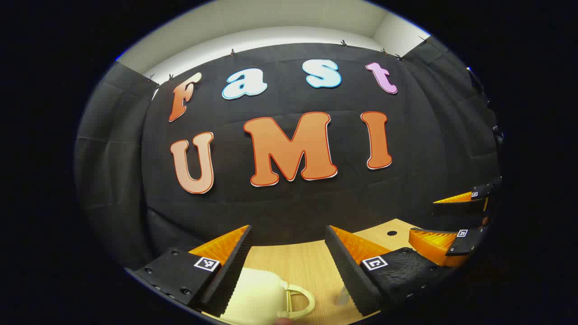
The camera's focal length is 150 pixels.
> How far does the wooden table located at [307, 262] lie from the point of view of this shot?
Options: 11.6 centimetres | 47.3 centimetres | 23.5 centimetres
47.3 centimetres
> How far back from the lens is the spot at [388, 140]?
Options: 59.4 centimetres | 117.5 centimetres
59.4 centimetres
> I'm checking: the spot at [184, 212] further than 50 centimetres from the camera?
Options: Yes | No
Yes
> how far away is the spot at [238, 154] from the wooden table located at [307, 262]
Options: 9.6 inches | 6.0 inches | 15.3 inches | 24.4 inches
24.4 inches
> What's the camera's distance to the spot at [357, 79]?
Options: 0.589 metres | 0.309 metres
0.589 metres
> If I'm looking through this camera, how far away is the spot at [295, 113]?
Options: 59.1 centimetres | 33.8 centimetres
59.1 centimetres
